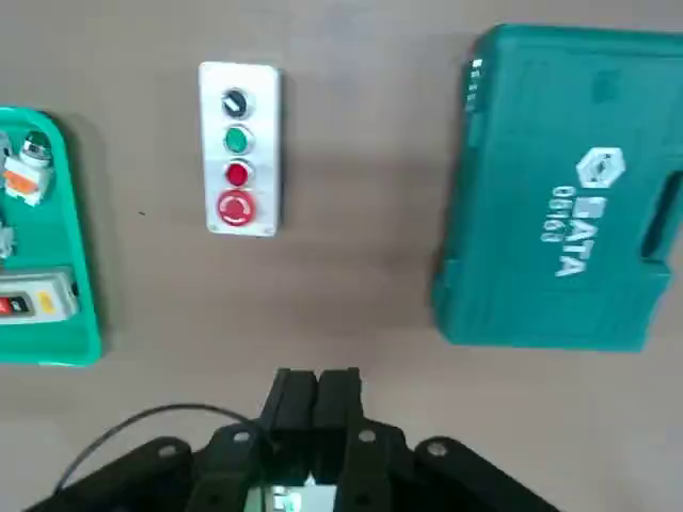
At what distance from the camera does the white button box at pixel <238, 146> appear? Roughly is fine. About 16 inches.
At what distance from the camera does the green SATA tool case at pixel <566, 187> appear? Roughly is fine. About 17 inches.
At what distance from the camera does the point at <476, 198> appear? Roughly is fine. About 17 inches.
At what distance from the camera does the green tray at pixel <85, 309> appear? Roughly is fine. About 21 inches.
At what distance from the camera does the point at <229, 314> appear? Roughly is fine. About 22 inches.
At what distance from the camera does the point at <483, 65> appear? Roughly is fine. About 16 inches.
Between the point at <47, 132> and the point at <617, 73>, what's closest to the camera? The point at <617, 73>.
depth of the point at <375, 284>
Roughly is fine. About 21 inches.
